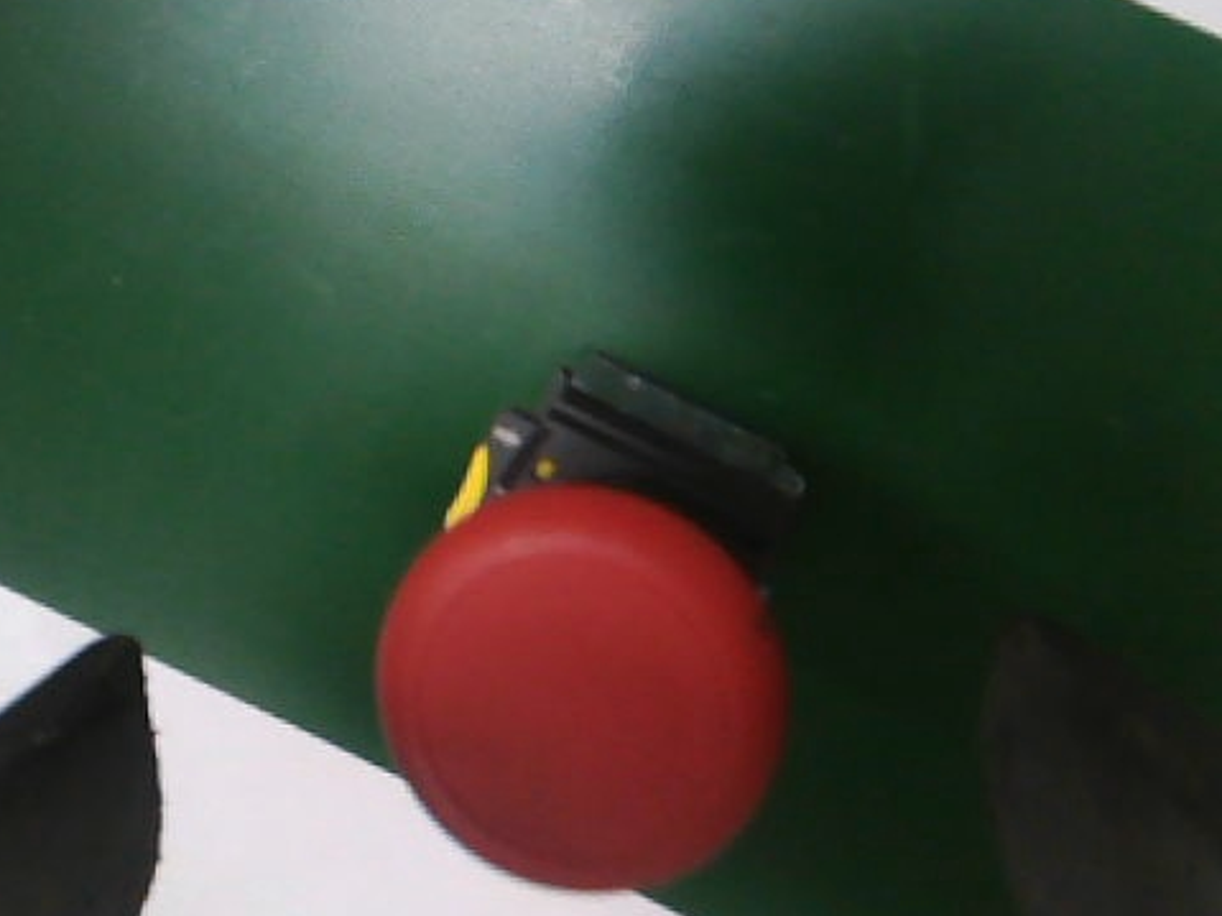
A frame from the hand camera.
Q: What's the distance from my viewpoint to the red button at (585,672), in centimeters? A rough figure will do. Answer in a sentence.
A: The red button at (585,672) appears at a camera distance of 12 cm.
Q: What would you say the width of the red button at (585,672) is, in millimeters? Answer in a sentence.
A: The red button at (585,672) has a width of 42 mm.
